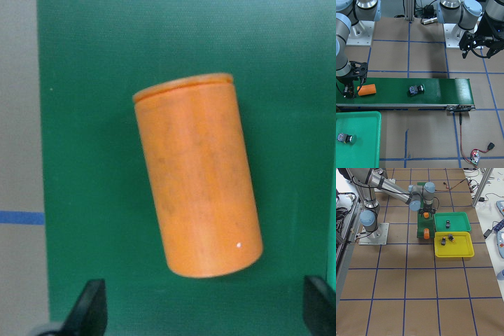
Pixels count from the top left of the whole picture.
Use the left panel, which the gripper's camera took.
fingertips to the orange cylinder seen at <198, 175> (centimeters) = 6.1
